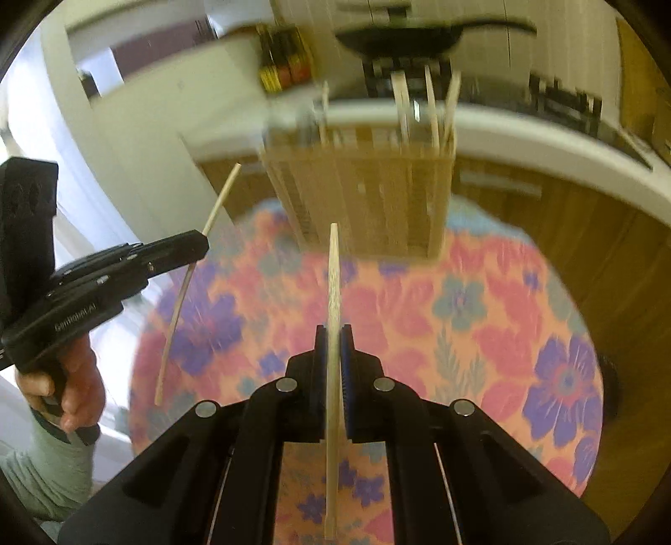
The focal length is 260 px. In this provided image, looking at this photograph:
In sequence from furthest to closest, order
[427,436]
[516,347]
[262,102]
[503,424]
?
[262,102]
[516,347]
[503,424]
[427,436]

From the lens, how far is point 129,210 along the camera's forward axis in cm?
43.8

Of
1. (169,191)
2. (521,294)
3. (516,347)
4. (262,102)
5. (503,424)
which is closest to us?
(503,424)

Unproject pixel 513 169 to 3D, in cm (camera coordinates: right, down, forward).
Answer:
(26.8, -15.5, 29.6)

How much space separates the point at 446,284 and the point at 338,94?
459 millimetres

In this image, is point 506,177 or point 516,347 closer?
point 516,347

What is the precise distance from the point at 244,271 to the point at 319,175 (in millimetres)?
179

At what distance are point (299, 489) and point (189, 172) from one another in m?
0.703

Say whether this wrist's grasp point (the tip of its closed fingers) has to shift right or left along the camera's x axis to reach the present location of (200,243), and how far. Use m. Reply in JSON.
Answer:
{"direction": "left", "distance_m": 0.086}

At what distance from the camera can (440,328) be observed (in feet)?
0.758

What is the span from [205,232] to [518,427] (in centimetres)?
29.7

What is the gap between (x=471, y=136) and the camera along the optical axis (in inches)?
11.26

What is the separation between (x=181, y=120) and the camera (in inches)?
19.39

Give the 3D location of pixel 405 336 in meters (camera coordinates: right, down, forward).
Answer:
(0.068, 0.061, 0.236)

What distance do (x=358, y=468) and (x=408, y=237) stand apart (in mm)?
224

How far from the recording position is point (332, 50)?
684 mm

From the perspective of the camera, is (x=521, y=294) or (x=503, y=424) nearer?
(x=503, y=424)

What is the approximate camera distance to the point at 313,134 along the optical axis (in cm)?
25.6

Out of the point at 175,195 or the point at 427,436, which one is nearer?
the point at 427,436

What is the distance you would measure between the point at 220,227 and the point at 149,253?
25.67 inches

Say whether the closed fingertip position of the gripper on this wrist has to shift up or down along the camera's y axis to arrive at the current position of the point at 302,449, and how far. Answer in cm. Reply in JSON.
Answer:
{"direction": "down", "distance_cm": 12.0}

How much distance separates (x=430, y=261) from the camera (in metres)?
0.275

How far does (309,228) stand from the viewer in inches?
11.74

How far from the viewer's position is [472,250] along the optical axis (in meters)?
0.277

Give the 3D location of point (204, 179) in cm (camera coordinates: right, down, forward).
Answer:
(-36.2, -26.0, 61.8)

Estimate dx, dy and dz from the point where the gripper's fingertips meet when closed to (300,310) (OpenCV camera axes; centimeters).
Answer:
(-3.9, 0.5, 15.2)

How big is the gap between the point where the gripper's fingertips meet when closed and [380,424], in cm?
6.6
